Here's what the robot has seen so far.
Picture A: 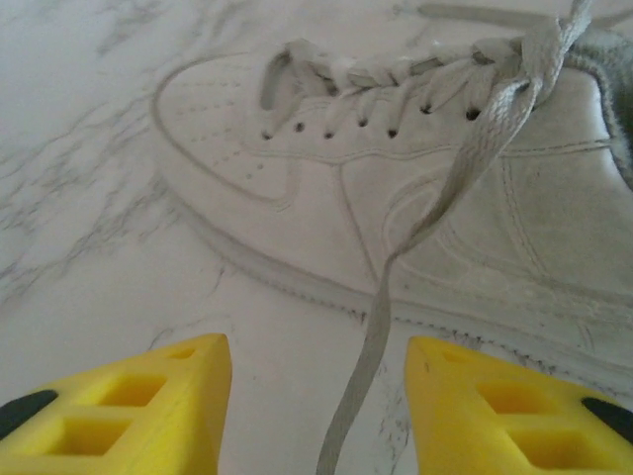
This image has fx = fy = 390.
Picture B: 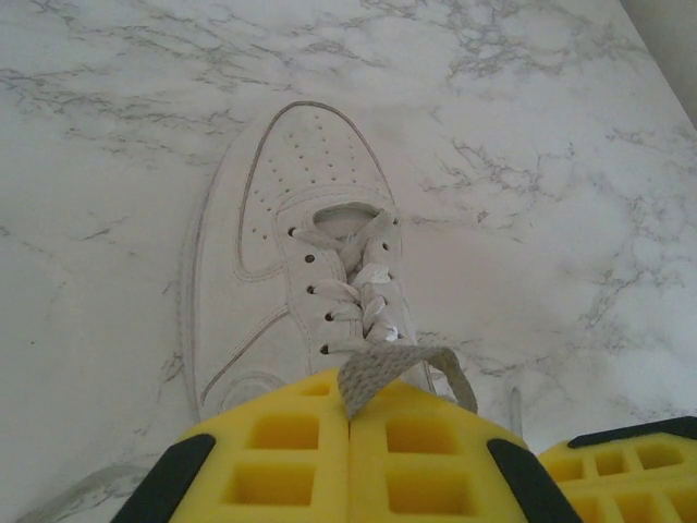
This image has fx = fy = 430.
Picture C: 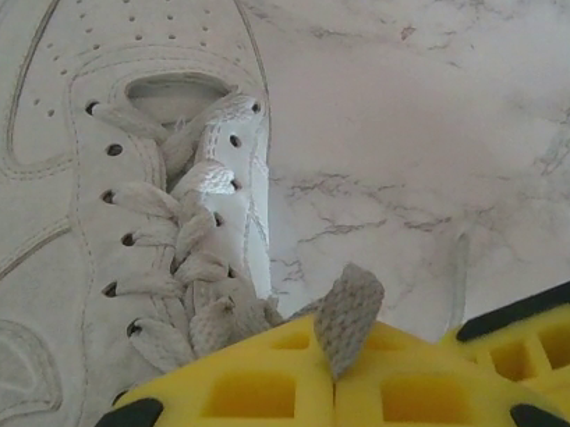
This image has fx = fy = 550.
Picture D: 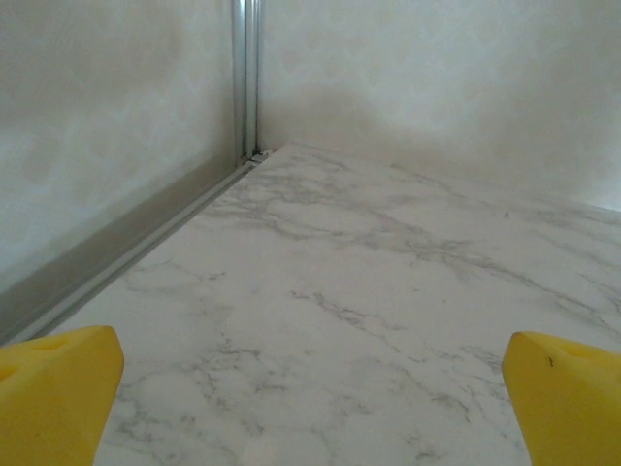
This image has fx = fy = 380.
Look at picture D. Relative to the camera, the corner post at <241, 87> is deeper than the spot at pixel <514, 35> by 126 mm.
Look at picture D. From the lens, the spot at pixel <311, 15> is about 514 mm away.
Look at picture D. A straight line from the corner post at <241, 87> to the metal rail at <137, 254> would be 321 mm long.
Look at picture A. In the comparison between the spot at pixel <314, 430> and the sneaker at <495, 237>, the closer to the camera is the sneaker at <495, 237>.
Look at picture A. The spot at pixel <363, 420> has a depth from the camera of 158 mm.
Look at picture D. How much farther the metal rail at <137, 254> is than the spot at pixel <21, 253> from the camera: 53 mm.
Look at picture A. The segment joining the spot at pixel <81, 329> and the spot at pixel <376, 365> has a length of 151 mm.
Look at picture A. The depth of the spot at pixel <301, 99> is 141 mm.
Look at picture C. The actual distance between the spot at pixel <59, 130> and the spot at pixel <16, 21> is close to 47 mm.
